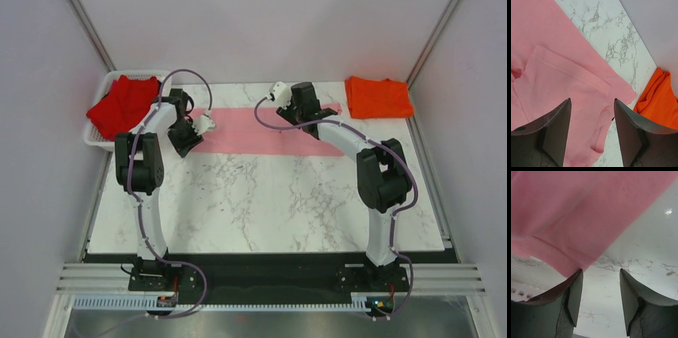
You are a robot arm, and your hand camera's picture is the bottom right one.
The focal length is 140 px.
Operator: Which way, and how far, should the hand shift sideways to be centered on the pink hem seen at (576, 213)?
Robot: Left 2.0 cm
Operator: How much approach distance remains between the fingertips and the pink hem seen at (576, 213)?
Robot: 1.9 cm
